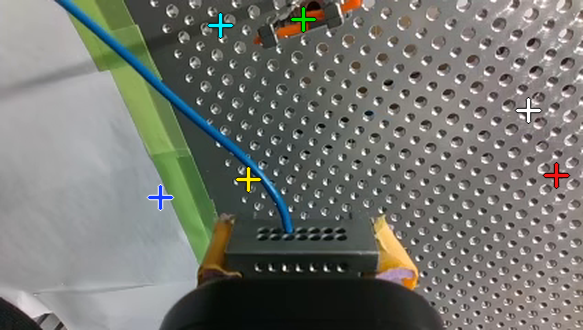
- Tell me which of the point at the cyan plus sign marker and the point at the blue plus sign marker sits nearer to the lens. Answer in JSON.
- {"estimate": "point at the cyan plus sign marker"}
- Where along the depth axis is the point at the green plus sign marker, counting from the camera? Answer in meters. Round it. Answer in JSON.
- {"estimate_m": 0.15}
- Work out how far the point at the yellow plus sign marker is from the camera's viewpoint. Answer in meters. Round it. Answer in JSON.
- {"estimate_m": 0.38}
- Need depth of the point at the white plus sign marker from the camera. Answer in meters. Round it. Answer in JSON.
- {"estimate_m": 0.31}
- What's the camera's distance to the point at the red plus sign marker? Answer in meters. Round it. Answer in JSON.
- {"estimate_m": 0.33}
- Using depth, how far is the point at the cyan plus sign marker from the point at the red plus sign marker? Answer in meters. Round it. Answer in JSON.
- {"estimate_m": 0.29}
